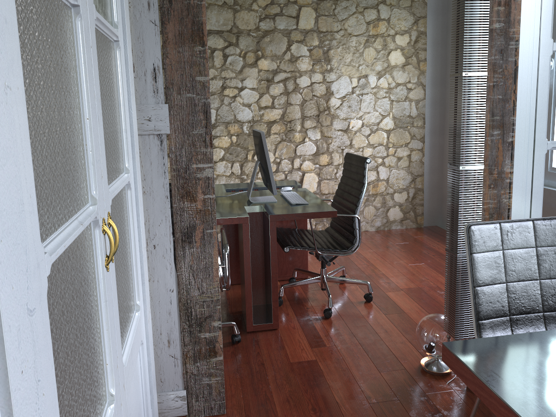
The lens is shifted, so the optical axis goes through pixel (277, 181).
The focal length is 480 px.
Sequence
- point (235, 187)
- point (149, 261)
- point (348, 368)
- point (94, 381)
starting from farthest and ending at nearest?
point (235, 187), point (348, 368), point (149, 261), point (94, 381)

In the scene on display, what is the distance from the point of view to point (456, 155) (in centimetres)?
215

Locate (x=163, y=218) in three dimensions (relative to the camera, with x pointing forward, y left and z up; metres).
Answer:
(2.01, 0.48, -0.15)

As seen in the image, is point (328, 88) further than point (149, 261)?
Yes

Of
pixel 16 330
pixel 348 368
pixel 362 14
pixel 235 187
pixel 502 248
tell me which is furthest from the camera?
pixel 362 14

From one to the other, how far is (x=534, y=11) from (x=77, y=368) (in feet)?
7.08

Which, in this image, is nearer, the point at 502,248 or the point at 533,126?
the point at 502,248

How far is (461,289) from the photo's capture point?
2.18 metres

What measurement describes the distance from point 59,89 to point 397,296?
3072 mm

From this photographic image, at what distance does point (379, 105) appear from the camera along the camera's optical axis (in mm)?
5072

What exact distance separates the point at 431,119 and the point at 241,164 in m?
2.12

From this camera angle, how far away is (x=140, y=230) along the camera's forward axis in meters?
1.62

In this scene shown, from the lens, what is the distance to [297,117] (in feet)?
16.2

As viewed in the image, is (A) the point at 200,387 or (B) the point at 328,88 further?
(B) the point at 328,88

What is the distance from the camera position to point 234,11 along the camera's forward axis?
4689 millimetres

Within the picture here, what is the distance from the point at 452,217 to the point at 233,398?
1.33 m

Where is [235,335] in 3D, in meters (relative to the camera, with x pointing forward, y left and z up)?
(2.81, 0.25, -0.90)

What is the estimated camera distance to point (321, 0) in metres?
4.82

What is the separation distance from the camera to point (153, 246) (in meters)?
2.02

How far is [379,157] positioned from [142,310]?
154 inches

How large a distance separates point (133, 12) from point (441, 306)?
265cm

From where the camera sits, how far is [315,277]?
3.42 m

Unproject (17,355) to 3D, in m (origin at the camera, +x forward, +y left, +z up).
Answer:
(0.52, 0.28, -0.19)
